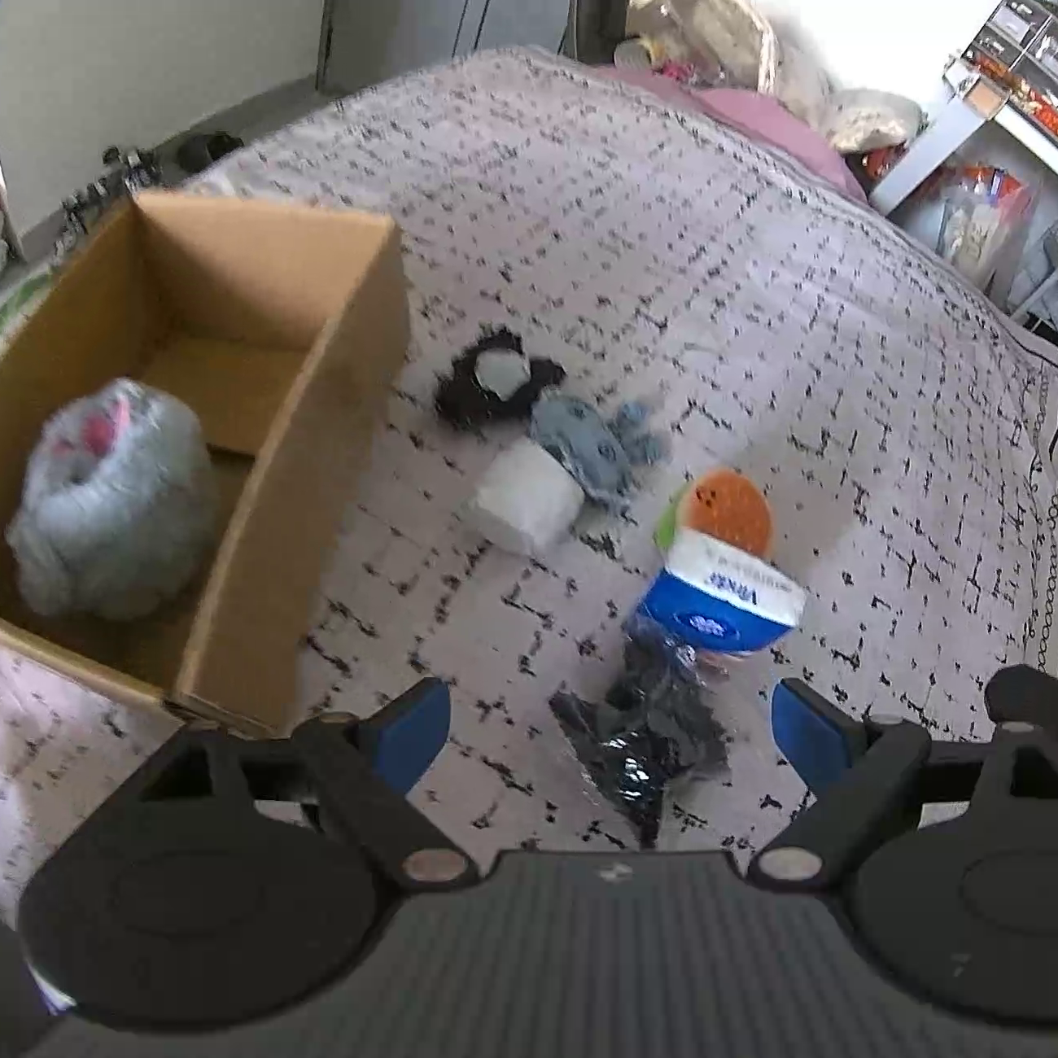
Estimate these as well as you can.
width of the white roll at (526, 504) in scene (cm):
4.2
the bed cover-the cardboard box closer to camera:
cardboard box
